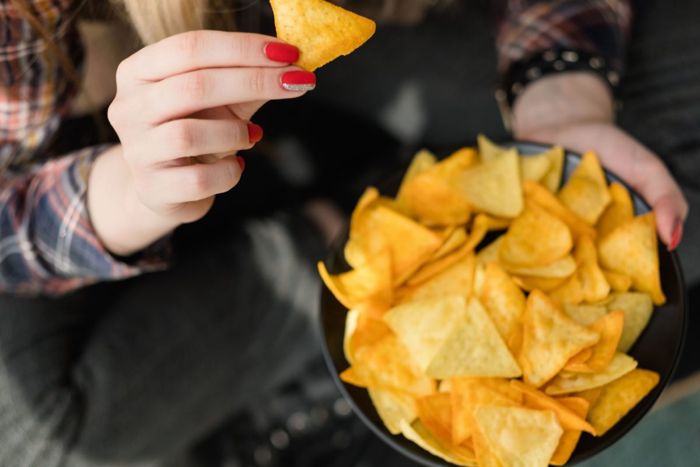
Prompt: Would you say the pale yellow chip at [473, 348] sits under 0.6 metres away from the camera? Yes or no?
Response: yes

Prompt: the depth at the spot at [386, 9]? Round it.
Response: 0.61 metres

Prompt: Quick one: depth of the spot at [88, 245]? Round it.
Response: 0.49 metres

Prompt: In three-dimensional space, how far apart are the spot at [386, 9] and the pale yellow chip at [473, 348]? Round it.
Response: 0.29 metres

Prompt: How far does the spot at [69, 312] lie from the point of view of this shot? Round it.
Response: 0.55 metres

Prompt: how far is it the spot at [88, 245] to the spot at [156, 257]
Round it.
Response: 0.04 metres

